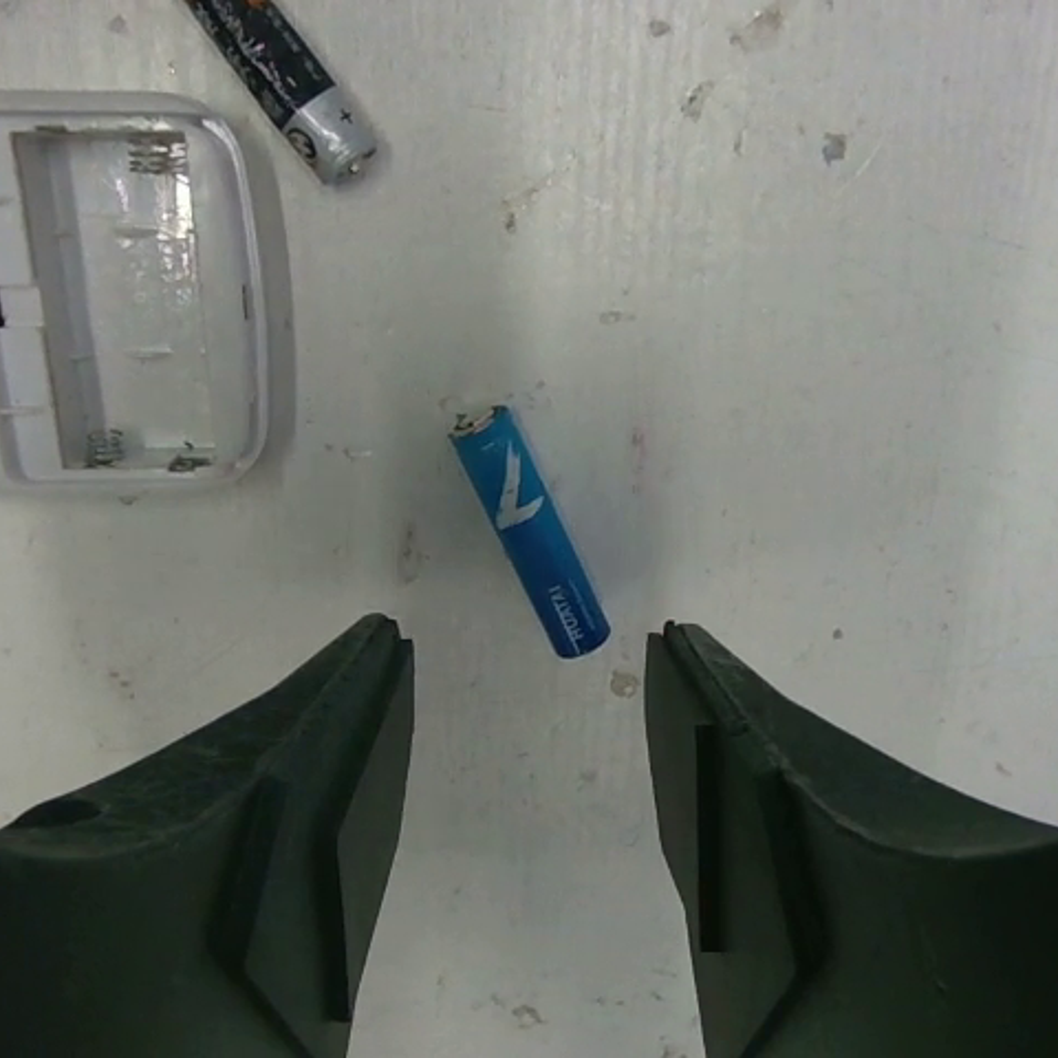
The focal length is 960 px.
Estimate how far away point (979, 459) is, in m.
0.162
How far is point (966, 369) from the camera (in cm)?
15.6
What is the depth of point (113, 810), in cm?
7.7
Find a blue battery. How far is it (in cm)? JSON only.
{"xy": [492, 446], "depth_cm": 14.5}
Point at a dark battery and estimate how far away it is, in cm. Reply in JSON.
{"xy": [303, 100], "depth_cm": 12.7}
